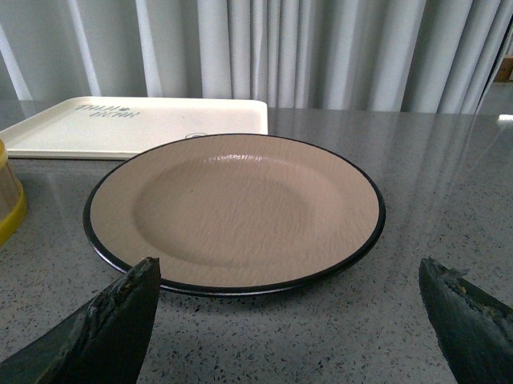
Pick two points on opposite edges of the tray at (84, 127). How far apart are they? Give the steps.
Real size: about 38.6 cm
Edge pixels: (7, 128), (267, 128)
Size in pixels = 267 - 7 = 260 px
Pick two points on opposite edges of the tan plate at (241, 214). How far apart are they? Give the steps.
Real size: about 20.6 cm
Edge pixels: (84, 214), (384, 214)
Size in pixels = 384 - 84 = 300 px
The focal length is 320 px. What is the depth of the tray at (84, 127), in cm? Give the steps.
Depth = focal length * real size / size in pixels = 320 * 38.6 / 260 = 47.5 cm
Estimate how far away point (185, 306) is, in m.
0.208
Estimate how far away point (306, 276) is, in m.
0.171
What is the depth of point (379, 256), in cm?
25.5
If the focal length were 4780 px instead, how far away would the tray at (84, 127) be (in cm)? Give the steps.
Depth = focal length * real size / size in pixels = 4780 * 38.6 / 260 = 709.6 cm
